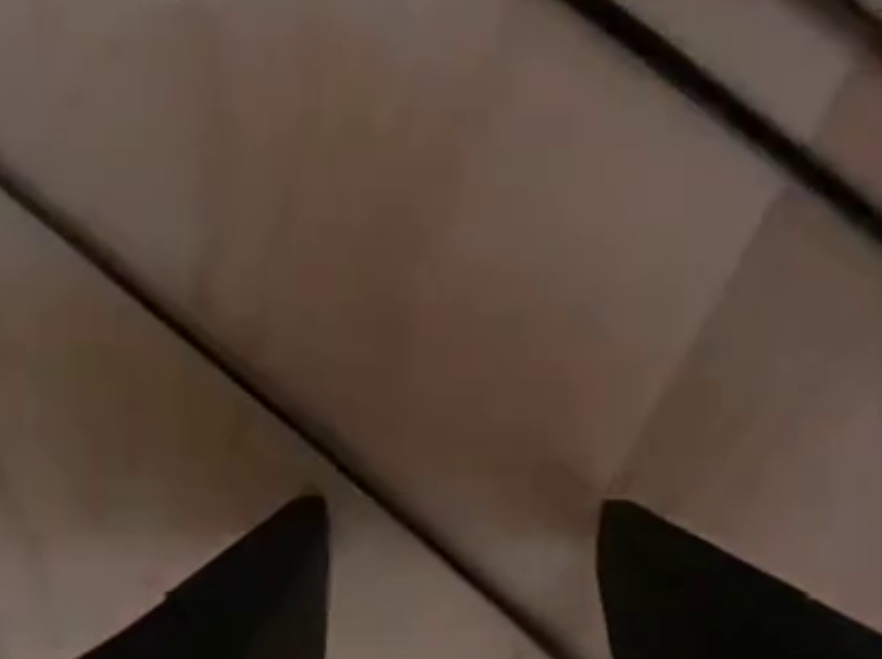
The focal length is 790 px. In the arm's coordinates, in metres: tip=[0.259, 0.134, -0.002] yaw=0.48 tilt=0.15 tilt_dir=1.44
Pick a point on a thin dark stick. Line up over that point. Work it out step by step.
Thin dark stick: pixel (288, 418)
Going straight down, the gripper lands at: (453, 517)
Offset right in the image ≈ -0.023 m
Offset up in the image ≈ 0.015 m
Image right, in the arm's axes = (cos(yaw), sin(yaw)) = (cos(0.48), sin(0.48)) = (0.887, 0.462)
Image up, in the arm's axes = (-sin(yaw), cos(yaw)) = (-0.462, 0.887)
Move = offset right * image right + offset up * image up = -0.023 * (0.887, 0.462) + 0.015 * (-0.462, 0.887) = (-0.027, 0.003) m
New position = tip + move = (0.259, 0.134) + (-0.027, 0.003) = (0.232, 0.137) m
Length of the move = sqrt((-0.027)^2 + 0.003^2) = 0.027 m
Lined up before moving (within 0.02 m)? 0.027 >= 0.02, so no
